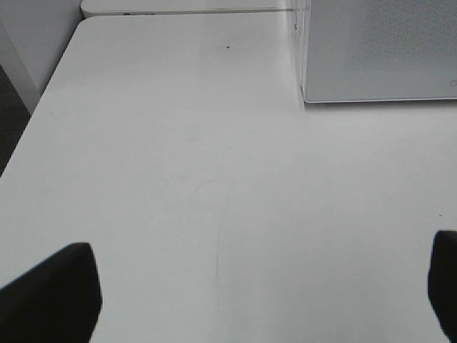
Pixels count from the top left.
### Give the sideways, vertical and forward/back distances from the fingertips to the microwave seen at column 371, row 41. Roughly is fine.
Right: 119 mm, up: 42 mm, forward: 372 mm.

